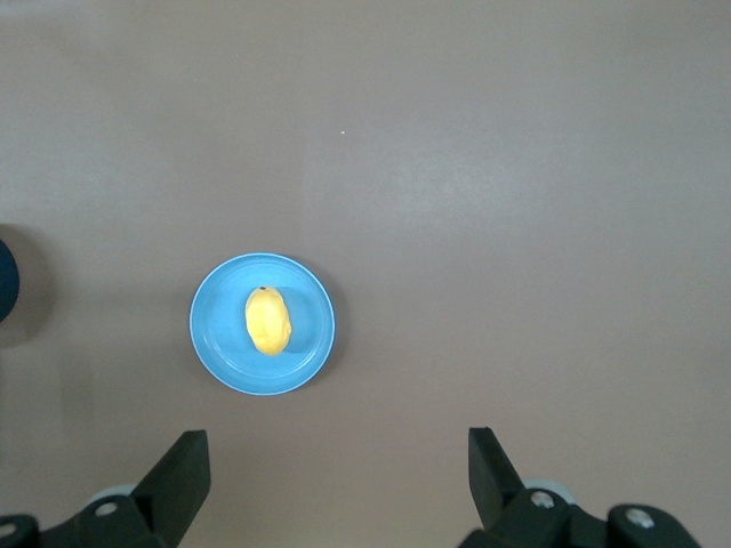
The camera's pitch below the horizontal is 84 degrees.
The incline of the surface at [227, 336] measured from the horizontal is 4 degrees.
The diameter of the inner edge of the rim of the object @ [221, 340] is 19 cm.
